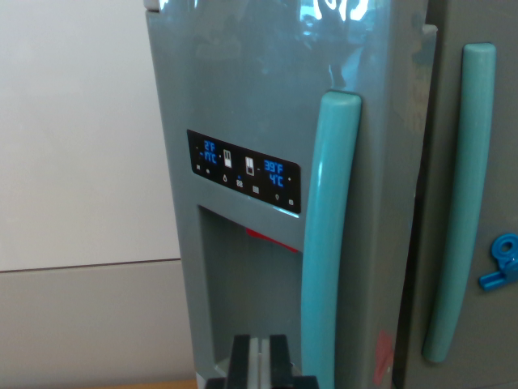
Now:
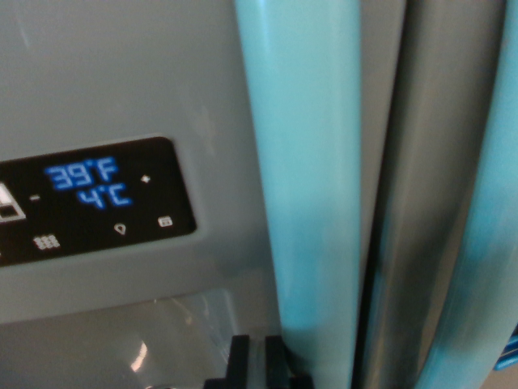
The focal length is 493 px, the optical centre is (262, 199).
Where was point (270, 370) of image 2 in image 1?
on the gripper
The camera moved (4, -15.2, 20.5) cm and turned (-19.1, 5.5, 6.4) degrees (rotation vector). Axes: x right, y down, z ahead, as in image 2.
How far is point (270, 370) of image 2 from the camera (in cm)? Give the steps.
In image 1: it moves with the camera, so can't triangulate
Estimated depth ~ 12.3 cm
